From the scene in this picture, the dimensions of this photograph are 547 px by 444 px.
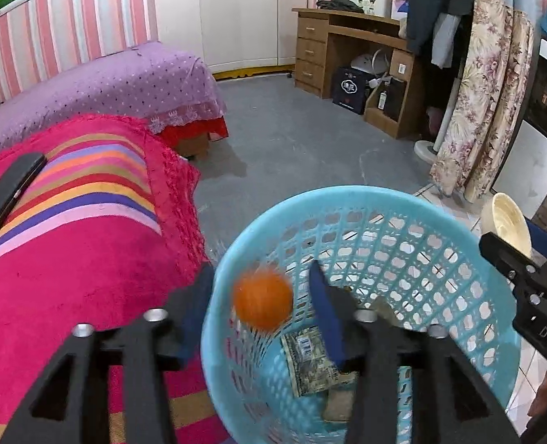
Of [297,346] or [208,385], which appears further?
[297,346]

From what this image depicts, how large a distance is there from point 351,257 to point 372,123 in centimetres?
153.0

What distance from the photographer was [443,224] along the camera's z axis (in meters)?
0.20

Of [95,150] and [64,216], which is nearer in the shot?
[64,216]

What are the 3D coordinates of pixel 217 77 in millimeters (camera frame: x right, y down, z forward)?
(-527, -1390, 2115)

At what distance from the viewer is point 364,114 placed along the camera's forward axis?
1.54 metres

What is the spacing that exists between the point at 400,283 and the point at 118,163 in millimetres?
365

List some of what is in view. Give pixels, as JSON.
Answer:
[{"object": "blurred orange ball", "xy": [263, 302]}, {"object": "pale blue lattice basket", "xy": [476, 302]}]

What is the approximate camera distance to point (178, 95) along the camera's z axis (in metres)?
0.83

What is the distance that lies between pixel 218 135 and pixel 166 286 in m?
0.98

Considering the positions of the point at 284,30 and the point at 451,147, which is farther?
the point at 284,30

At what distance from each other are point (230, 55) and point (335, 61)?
3.439 ft

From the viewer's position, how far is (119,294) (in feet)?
0.47

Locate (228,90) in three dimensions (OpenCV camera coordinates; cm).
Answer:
(-37.5, -112.8, 193.2)

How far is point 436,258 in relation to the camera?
8.75 inches

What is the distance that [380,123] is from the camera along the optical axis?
145.1 centimetres

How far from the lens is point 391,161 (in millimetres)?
1210

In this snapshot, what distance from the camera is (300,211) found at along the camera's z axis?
0.21 metres
